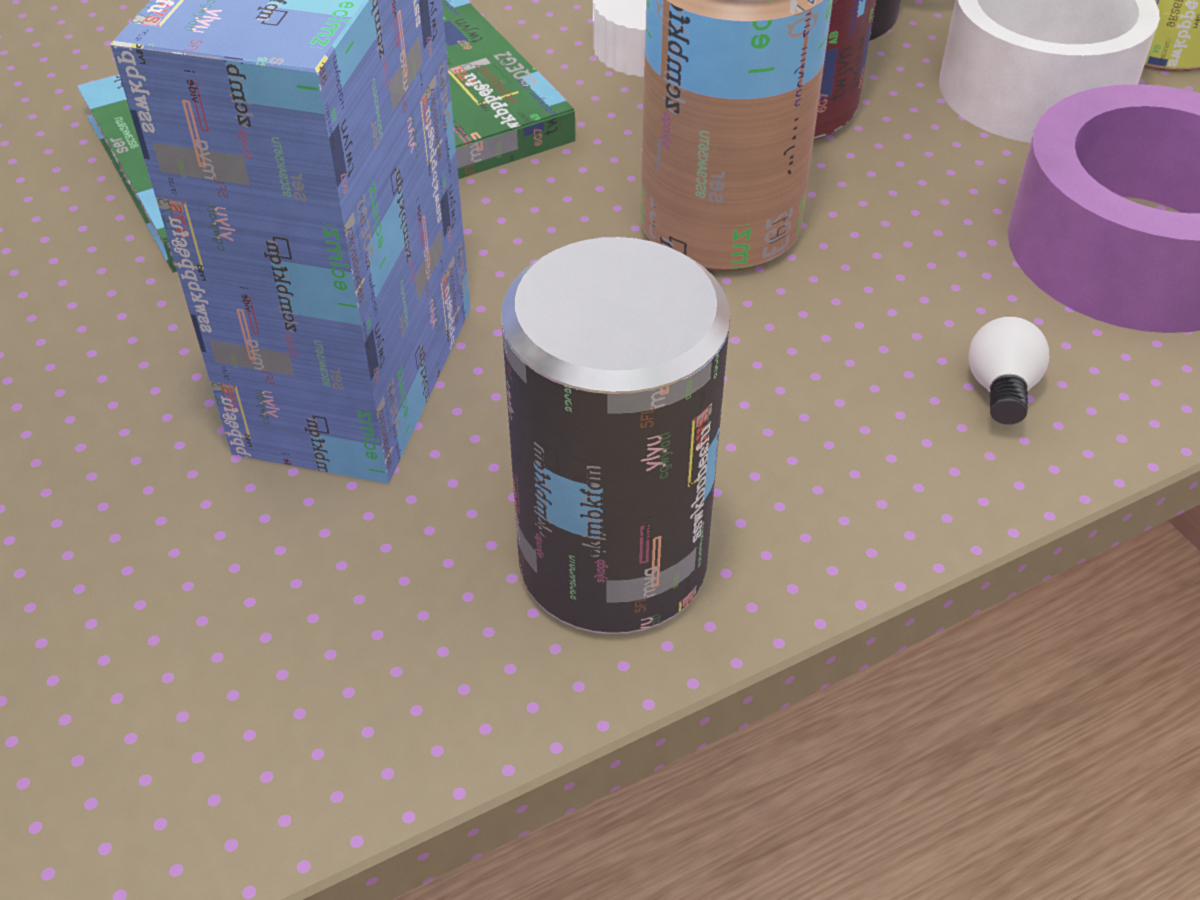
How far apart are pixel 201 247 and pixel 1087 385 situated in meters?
0.340

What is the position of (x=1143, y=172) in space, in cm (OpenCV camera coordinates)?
(24.5, -12.5, 61.1)

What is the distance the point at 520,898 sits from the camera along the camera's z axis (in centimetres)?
112.8

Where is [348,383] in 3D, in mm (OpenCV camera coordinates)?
(-87, -23, 466)

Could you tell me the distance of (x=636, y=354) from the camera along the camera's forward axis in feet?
1.222

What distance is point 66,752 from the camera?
16.78 inches

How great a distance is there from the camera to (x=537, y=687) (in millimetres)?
443

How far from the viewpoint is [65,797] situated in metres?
0.416

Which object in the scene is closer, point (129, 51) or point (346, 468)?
point (129, 51)

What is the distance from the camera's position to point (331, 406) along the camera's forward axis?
0.477 meters

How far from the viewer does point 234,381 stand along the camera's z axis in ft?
1.576

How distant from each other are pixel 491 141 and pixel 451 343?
0.126 meters

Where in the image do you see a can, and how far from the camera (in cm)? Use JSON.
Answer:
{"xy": [614, 428], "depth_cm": 37.9}

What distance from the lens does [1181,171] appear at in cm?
60.3

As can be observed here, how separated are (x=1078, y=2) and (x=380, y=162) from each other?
41.8 cm

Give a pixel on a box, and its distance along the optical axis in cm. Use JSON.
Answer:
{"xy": [307, 213], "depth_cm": 41.4}

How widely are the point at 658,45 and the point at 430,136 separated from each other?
103mm

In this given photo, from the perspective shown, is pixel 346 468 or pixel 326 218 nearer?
pixel 326 218

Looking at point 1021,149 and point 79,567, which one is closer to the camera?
point 79,567
